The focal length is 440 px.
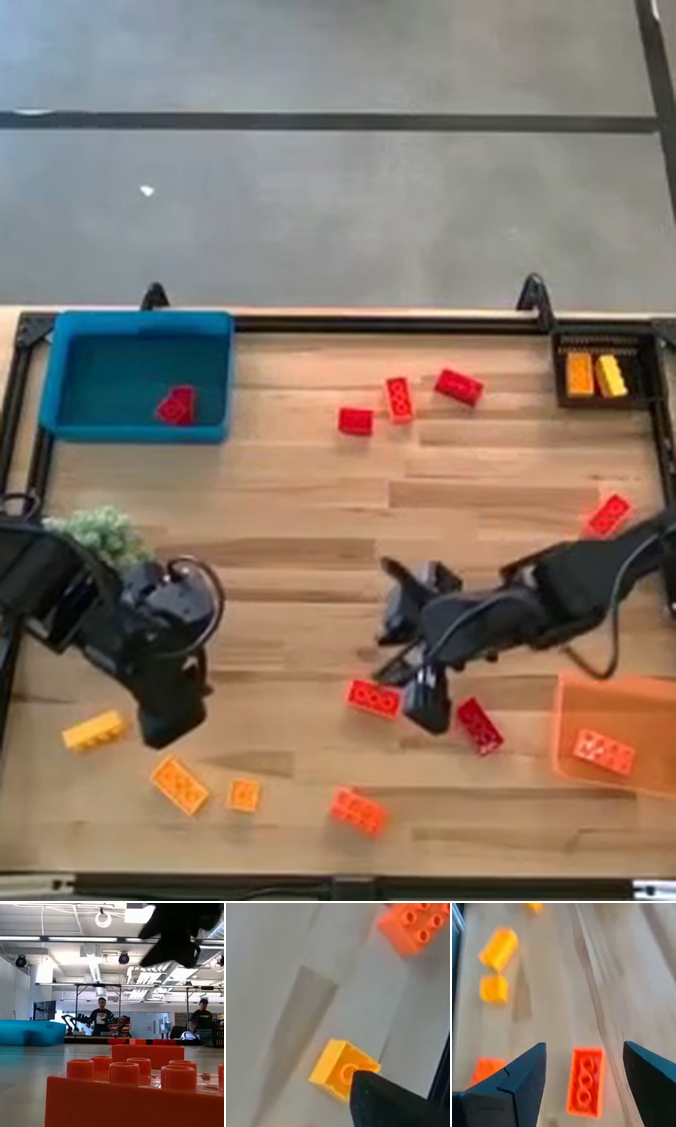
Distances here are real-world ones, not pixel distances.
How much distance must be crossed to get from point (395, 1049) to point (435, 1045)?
37 millimetres

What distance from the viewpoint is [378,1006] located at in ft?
1.073

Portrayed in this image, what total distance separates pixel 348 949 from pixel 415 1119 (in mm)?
239

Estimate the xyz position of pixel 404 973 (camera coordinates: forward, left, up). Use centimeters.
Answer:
(34.0, -4.7, 3.1)

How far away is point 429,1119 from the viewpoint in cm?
8.5

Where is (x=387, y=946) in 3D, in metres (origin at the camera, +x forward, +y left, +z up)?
(0.332, -0.034, 0.050)

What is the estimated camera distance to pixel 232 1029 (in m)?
0.269

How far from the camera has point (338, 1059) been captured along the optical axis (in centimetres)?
28.3

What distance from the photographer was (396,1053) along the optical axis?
1.100ft

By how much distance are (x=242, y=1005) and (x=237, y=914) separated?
5.9cm

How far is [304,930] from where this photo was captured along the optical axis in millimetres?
297

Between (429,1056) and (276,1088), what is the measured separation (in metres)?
0.126

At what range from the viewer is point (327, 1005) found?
0.305m

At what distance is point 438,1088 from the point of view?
13.91 inches

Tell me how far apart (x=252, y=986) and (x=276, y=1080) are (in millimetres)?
64

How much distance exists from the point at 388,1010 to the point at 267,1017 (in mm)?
95

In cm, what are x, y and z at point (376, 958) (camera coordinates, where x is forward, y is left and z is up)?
(32.7, -2.6, 4.0)

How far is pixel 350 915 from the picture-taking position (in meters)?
0.316
